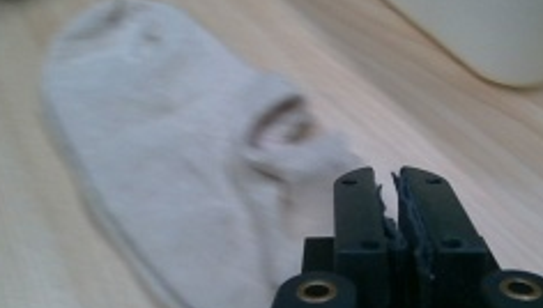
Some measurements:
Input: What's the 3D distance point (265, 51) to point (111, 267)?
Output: 12.0 centimeters
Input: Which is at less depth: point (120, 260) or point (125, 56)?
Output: Point (120, 260)
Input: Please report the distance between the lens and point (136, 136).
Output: 21.5 centimeters
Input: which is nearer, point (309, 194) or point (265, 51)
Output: Point (309, 194)
